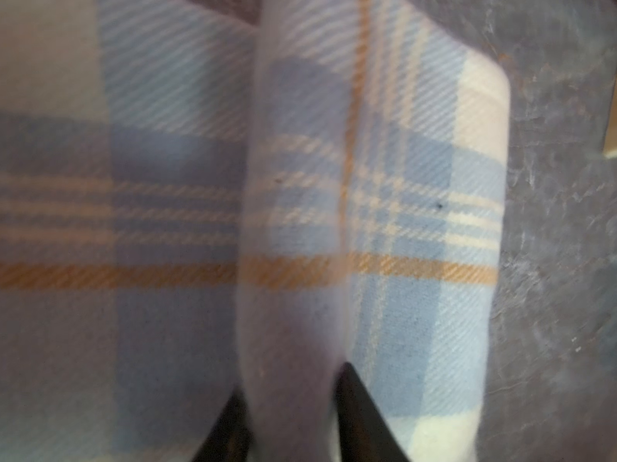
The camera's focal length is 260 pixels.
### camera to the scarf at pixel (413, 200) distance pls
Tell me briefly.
Roughly 3.9 inches from the viewpoint.

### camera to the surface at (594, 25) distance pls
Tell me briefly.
Roughly 8.7 inches from the viewpoint.

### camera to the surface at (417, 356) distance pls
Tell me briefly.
Roughly 4.2 inches from the viewpoint.

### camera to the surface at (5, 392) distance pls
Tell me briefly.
Roughly 2.8 inches from the viewpoint.

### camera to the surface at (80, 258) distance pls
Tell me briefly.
Roughly 3.1 inches from the viewpoint.

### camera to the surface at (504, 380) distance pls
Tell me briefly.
Roughly 7.5 inches from the viewpoint.

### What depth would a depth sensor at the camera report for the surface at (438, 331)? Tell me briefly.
Roughly 4.3 inches.

